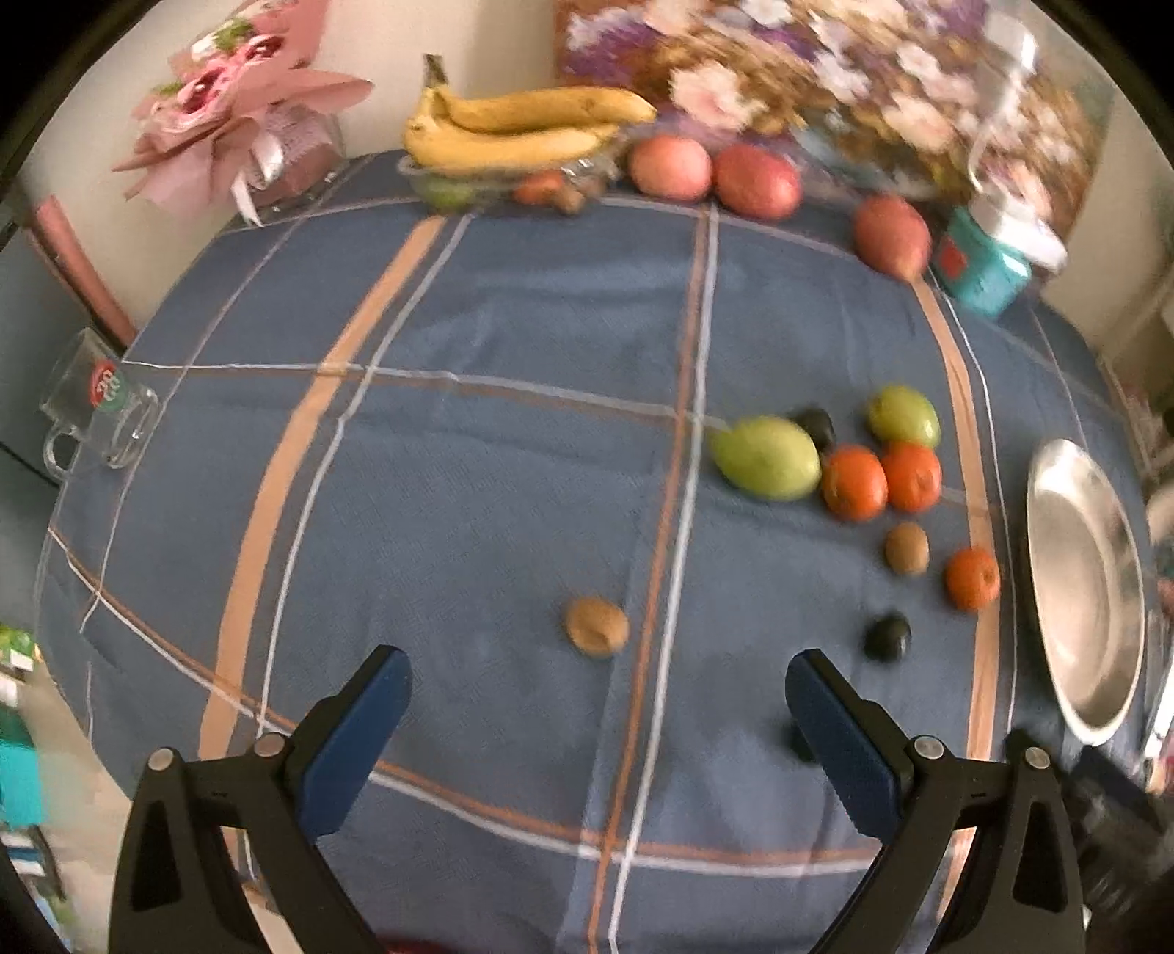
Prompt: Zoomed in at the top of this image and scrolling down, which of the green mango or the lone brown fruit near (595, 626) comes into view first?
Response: The green mango

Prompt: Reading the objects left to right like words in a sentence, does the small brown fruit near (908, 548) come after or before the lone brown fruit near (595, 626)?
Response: After

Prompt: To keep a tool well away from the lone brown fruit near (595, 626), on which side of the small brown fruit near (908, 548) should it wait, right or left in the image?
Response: Right

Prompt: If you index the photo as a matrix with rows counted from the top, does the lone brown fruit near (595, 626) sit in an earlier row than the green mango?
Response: No

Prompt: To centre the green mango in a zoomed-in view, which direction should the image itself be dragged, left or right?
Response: Left

